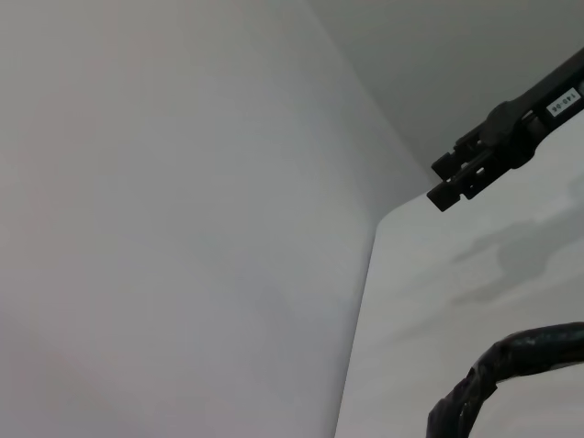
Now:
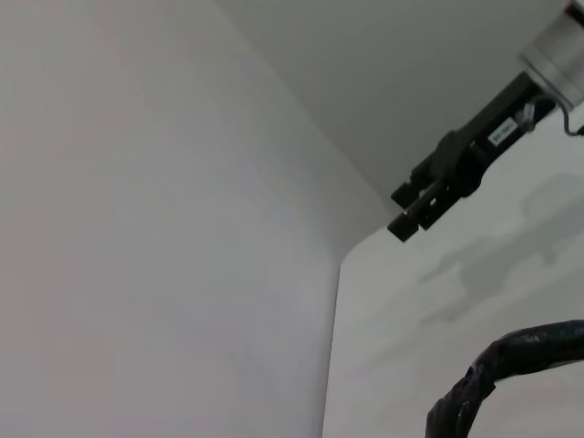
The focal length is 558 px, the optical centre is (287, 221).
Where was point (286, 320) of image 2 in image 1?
[314, 278]
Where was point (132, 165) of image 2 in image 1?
[179, 108]
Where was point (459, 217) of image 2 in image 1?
[502, 194]
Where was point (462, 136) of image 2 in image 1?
[517, 106]
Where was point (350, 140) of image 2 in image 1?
[397, 109]
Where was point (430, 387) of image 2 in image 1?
[453, 358]
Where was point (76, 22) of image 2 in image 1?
out of view
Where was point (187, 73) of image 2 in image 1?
[241, 23]
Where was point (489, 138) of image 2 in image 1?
[548, 108]
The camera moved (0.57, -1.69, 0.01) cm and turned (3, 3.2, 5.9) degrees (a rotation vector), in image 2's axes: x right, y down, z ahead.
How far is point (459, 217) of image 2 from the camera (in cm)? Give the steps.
Match in image 1: (502, 194)
Lens distortion: small
Corrected for the turn = (502, 194) rotated by (-3, -3.2, -5.9) degrees = (464, 204)
Parallax in y = 204 - 217 = -13 px
Pixels from centre = 204 - 221 = -17 px
Depth = (focal length * move down - pixels from centre * move ahead) / parallax = (558 * (-1.69) - (-17) * 0.01) / (-13) = (-943.02 - (-0.17)) / (-13) = -942.85 / (-13) = 72.5 cm
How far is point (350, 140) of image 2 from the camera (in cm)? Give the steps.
Match in image 1: (397, 109)
Lens distortion: small
Corrected for the turn = (397, 109) rotated by (-3, -3.2, -5.9) degrees = (354, 131)
Parallax in y = 131 - 140 = -9 px, too small to triangulate
Estimated depth: about 103.6 cm
